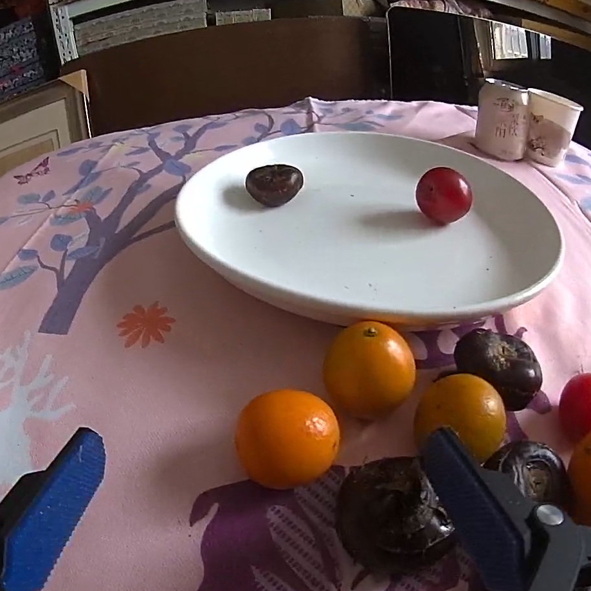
[request] If this shot were printed on clear film and looked at from the front, would the deep-orange round fruit @ (289, 434) appear on the right or left of the red cherry tomato @ (442, 190)?
[reply] left
[request] Could the gripper sweep through the whole left half of the photo and hit the red cherry tomato @ (442, 190)?
[reply] no
[request] Viewed upside down, would the red cherry tomato @ (442, 190) look lower in the photo than the dark fruit @ (500, 359)?
[reply] yes
[request] Suppose something hits the dark fruit @ (500, 359) on the side next to the deep-orange round fruit @ (289, 434). Does the dark fruit @ (500, 359) move left or right in the image?
[reply] right
[request] If the two objects were actually the same size, which would look smaller in the image, the red cherry tomato @ (442, 190) or the deep-orange round fruit @ (289, 434)?
[reply] the red cherry tomato
[request] Under the convention that brightness falls off with distance from the lens in a depth image, which object shows up more brightly, the red cherry tomato @ (442, 190) or the deep-orange round fruit @ (289, 434)?
[reply] the deep-orange round fruit
